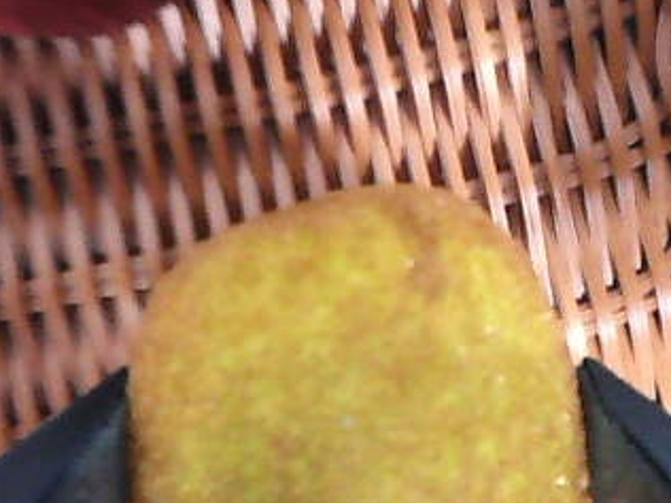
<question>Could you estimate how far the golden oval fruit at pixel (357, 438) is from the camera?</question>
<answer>10.1 centimeters</answer>
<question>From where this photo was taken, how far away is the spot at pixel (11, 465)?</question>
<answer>9.9 centimeters</answer>
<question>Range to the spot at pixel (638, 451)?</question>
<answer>9.8 centimeters</answer>
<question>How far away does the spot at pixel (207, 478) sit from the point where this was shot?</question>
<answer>10.2 centimeters</answer>
